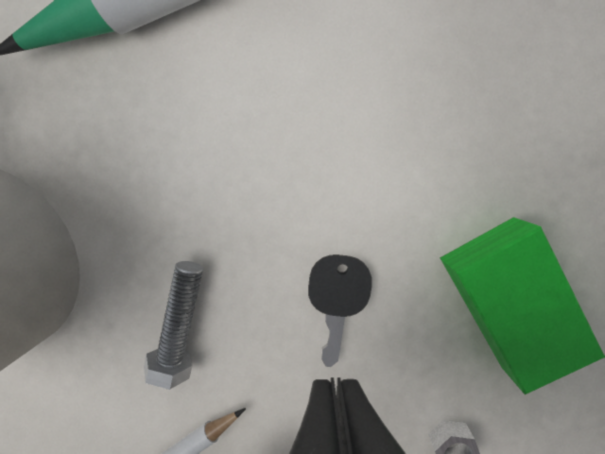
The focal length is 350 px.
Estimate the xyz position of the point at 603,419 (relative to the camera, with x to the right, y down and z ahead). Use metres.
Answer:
(0.122, 0.078, 0.140)

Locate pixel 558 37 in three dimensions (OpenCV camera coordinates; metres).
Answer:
(0.081, -0.060, 0.110)

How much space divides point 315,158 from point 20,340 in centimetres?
11.3

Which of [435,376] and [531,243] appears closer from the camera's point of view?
[531,243]

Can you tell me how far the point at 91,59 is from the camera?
116mm

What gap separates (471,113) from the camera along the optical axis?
0.116 metres

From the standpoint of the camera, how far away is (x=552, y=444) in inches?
5.63

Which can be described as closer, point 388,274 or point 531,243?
point 531,243

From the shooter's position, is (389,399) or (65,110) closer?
(65,110)

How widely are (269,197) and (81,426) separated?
12.9cm

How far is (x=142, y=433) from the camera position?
0.487 feet

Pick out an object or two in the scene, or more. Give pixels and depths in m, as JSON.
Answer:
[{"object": "bolt", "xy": [175, 330], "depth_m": 0.124}, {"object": "block", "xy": [523, 304], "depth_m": 0.112}, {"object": "nut", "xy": [451, 436], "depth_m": 0.134}, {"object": "key", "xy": [338, 296], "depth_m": 0.128}]

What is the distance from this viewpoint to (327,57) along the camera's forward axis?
113 millimetres

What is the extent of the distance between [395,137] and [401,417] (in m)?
0.112

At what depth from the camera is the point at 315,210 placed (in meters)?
0.125

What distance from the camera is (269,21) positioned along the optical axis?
0.111 m

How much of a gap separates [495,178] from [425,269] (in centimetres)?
4.0

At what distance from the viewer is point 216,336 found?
13.7cm
